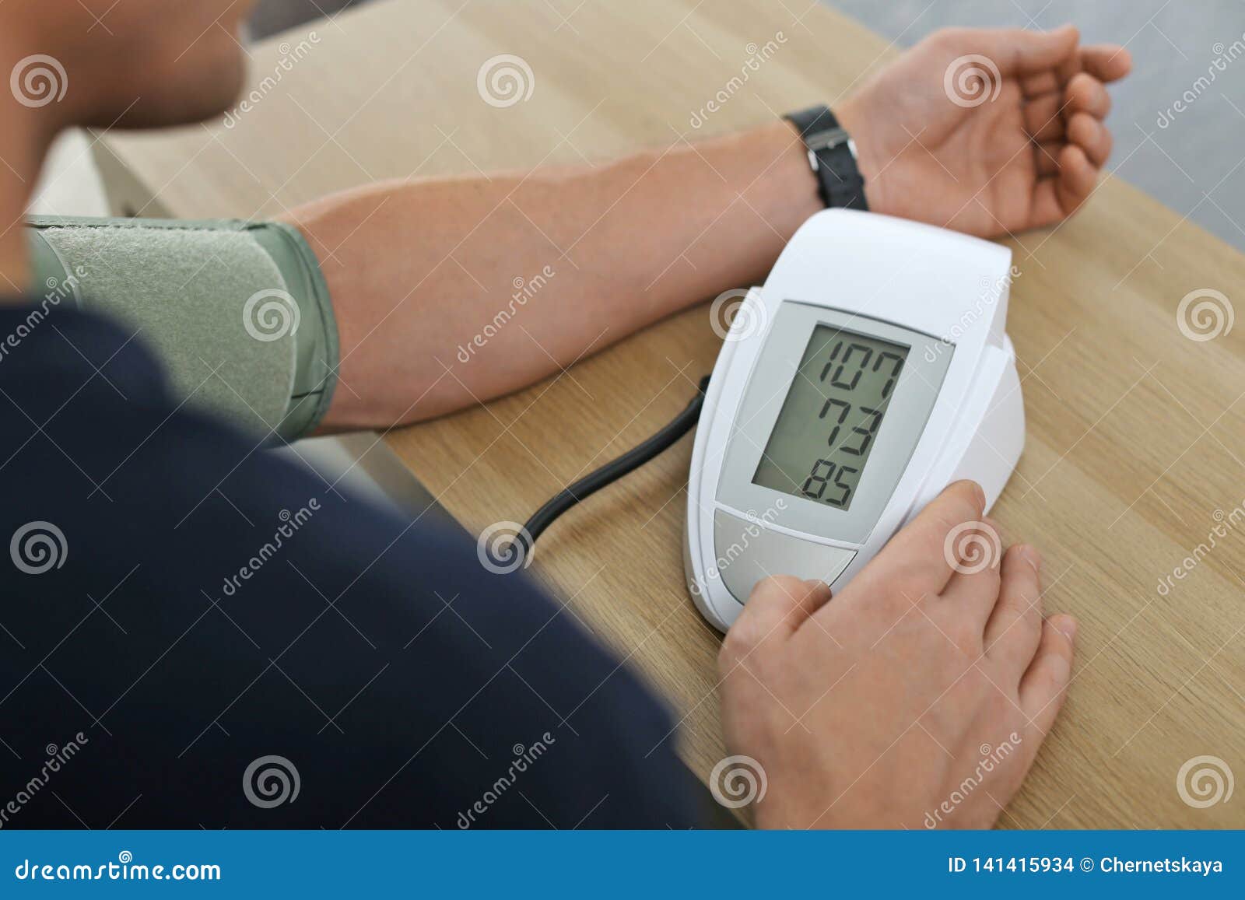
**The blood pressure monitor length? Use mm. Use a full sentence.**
The longest visible dimension of the blood pressure monitor is 169 mm.

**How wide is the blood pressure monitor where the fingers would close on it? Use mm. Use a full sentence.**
The width of the blood pressure monitor is 116 mm.

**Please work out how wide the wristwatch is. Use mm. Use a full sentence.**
Side to side, the width of the wristwatch is about 21 mm.

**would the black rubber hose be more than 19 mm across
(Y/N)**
N.

